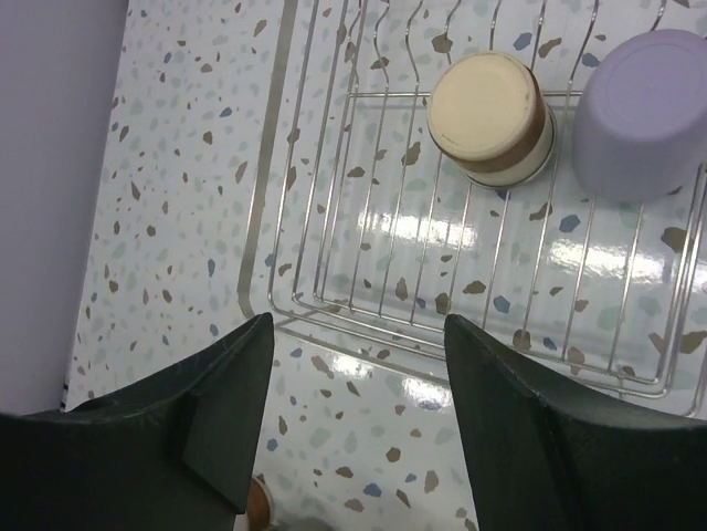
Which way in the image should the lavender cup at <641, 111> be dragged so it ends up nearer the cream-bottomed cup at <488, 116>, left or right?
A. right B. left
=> B
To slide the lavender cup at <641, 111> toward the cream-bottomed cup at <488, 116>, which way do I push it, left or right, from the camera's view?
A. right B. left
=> B
